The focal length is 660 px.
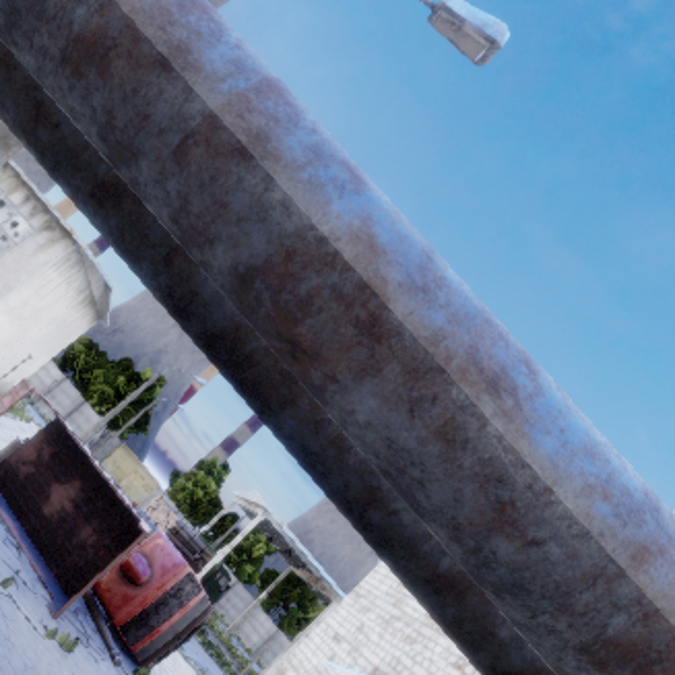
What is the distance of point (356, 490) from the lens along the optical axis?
9.41 ft

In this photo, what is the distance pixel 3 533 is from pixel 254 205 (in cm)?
1937

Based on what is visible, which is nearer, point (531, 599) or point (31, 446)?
point (531, 599)

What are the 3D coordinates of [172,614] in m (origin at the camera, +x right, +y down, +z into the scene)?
(-5.34, 8.79, 20.75)

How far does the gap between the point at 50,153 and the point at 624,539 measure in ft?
8.51

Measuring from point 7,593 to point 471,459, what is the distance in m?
15.7

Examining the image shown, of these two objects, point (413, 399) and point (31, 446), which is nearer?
point (413, 399)

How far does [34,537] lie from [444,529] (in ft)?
68.1

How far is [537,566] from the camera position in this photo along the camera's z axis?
1903 mm

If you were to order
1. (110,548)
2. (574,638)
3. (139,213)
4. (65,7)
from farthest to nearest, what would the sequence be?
(110,548) > (139,213) > (574,638) > (65,7)

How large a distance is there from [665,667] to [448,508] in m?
0.66

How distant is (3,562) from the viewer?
52.0 ft

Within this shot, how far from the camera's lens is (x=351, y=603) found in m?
23.7

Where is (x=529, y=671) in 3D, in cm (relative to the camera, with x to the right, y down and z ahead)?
(76, 136, 291)

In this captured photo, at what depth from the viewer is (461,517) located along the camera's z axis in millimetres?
1931

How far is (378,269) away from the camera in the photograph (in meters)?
1.84

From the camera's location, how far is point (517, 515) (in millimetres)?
1875

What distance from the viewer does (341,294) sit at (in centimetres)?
183

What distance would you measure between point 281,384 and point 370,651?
19426mm

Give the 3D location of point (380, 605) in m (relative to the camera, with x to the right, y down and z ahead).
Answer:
(1.23, 8.61, 22.07)

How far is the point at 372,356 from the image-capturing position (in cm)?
184

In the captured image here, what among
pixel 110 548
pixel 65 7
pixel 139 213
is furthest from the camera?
pixel 110 548

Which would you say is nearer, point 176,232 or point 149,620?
point 176,232
